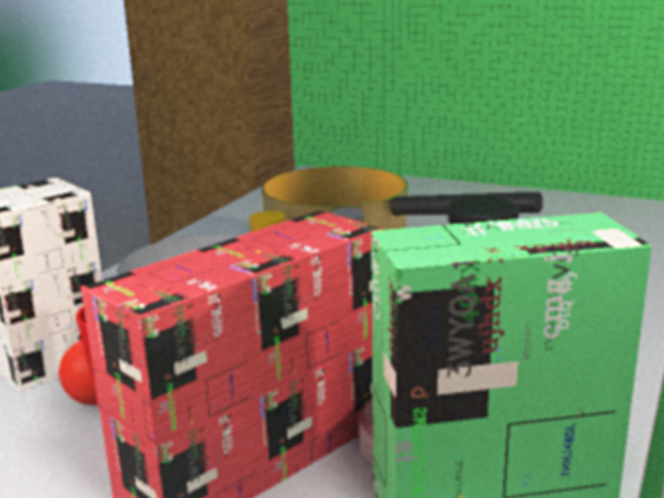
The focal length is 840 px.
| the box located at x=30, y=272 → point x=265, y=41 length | 1.89 meters |
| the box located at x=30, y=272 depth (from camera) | 0.72 meters |
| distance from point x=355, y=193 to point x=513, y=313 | 0.59 meters |
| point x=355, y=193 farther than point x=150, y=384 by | 0.57 meters |
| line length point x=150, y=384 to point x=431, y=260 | 0.18 meters |
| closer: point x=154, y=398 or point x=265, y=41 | point x=154, y=398 |
